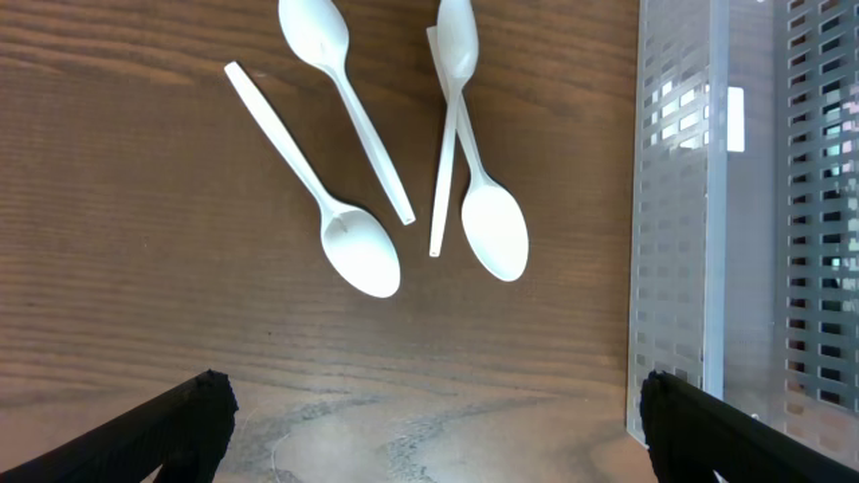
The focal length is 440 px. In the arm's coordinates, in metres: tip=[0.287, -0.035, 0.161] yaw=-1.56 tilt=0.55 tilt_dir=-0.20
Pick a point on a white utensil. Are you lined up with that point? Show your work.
White utensil: at (356, 242)
Going straight down, the gripper lands at: (393, 321)
Gap right in the picture ≈ -0.022 m
Gap up in the picture ≈ 0.047 m
Picture right, in the arm's axes = (cos(yaw), sin(yaw)) = (cos(-1.56), sin(-1.56)) = (0.011, -1.000)
Picture up, in the arm's axes = (-sin(yaw), cos(yaw)) = (1.000, 0.011)
Move = gap right · picture right + gap up · picture up = -0.022 · (0.011, -1.000) + 0.047 · (1.000, 0.011) = (0.047, 0.023) m
New position = tip + move = (0.287, -0.035) + (0.047, 0.023) = (0.334, -0.012) m
Distance to move = √(0.047² + 0.023²) = 0.052 m
Lined up (within 0.02 m)? 0.052 ≥ 0.02, so no
